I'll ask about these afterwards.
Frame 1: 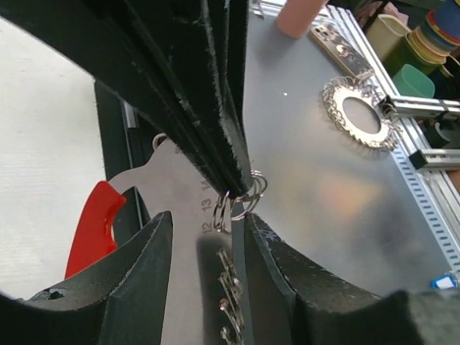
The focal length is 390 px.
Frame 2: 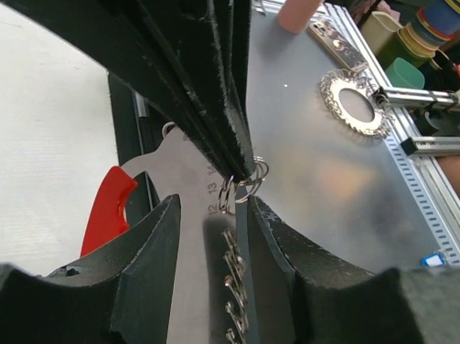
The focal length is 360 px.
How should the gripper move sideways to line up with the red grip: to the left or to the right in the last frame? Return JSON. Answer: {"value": "left"}
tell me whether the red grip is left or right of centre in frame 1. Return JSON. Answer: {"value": "left"}
